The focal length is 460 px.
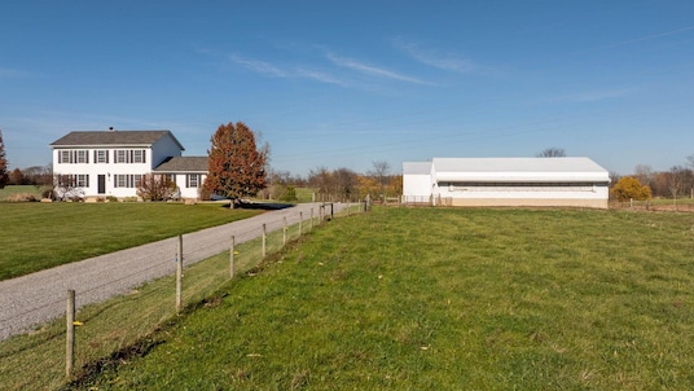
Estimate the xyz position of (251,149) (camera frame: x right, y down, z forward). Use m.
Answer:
(-7.70, -3.70, 36.98)

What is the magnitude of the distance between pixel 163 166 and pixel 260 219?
21011mm

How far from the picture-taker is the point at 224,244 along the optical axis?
17.5 metres

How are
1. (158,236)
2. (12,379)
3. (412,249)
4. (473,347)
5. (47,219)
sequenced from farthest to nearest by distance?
(47,219), (158,236), (412,249), (473,347), (12,379)

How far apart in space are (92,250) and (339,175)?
5697cm

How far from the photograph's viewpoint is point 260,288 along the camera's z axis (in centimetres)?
910

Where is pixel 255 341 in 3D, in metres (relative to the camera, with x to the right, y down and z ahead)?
(-1.21, 1.93, 6.04)

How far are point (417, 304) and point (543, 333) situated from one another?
84.4 inches

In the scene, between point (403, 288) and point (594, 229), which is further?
point (594, 229)

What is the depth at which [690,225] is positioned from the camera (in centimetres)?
2571

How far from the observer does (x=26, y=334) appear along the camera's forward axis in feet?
21.1

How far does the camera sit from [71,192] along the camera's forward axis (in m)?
44.2

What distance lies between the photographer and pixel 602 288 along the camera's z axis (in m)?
9.78

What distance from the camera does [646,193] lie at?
54.7 metres

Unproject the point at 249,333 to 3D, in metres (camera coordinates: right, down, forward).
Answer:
(-1.37, 1.93, 6.36)

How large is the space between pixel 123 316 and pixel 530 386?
6.01 meters

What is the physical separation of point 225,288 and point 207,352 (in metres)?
3.60

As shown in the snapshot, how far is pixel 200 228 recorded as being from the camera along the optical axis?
23.8 metres

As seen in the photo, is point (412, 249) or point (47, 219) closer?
point (412, 249)

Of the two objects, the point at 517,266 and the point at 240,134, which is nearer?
the point at 517,266

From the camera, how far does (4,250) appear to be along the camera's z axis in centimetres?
1445

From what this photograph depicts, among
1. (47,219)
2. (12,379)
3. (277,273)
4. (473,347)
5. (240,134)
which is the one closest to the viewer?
(12,379)

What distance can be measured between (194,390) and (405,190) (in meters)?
48.5
